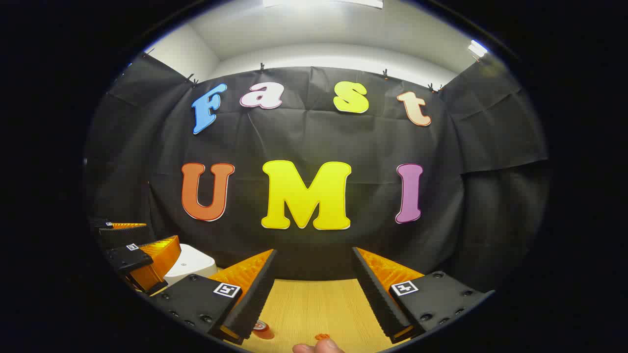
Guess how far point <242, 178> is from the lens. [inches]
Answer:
23.9 inches.
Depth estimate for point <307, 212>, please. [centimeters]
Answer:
60.5 centimeters.
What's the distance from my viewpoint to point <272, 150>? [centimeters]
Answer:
63.6 centimeters.
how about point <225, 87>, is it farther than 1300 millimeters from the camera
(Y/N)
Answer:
N.
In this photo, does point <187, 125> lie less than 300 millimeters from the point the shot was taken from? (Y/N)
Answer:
N.
